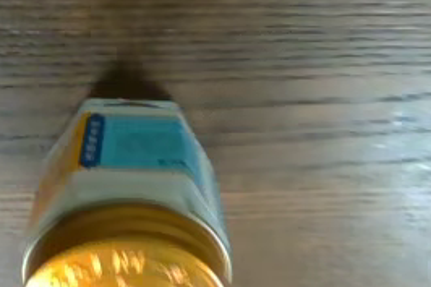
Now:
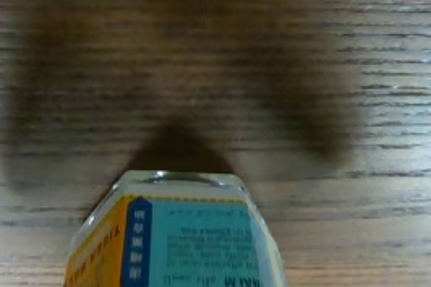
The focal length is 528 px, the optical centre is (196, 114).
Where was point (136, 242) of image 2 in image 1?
[92, 139]
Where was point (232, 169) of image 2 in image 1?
[171, 97]
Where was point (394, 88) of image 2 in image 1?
[294, 27]
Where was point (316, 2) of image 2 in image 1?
out of view
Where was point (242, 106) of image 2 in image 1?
[176, 43]
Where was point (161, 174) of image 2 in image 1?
[114, 100]
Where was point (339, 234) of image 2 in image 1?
[263, 157]
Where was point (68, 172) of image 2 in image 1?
[40, 103]
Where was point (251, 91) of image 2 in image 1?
[182, 30]
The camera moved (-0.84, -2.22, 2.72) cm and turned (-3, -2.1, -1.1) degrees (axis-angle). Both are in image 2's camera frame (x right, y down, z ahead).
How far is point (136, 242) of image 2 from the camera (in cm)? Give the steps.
In image 1: (92, 139)
Lens distortion: small
Without the rotation = (92, 139) rotated by (3, 2.1, 1.1) degrees = (112, 109)
Parallax in y = 109 - 242 = -133 px
Pixels from centre = 109 - 114 = -5 px
Depth = (focal length * move down - pixels from centre * move ahead) / parallax = (528 * (-2.22) - (-5) * 2.72) / (-133) = (-1172.16 - (-13.6)) / (-133) = -1158.56 / (-133) = 8.7 cm
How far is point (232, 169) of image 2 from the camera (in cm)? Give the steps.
In image 1: (171, 97)
Lens distortion: small
Without the rotation = (171, 97) rotated by (3, 2.1, 1.1) degrees = (191, 69)
Parallax in y = 69 - 169 = -100 px
Pixels from centre = 69 - 114 = -45 px
Depth = (focal length * move down - pixels from centre * move ahead) / parallax = (528 * (-2.22) - (-45) * 2.72) / (-100) = (-1172.16 - (-122.4)) / (-100) = -1049.76 / (-100) = 10.5 cm
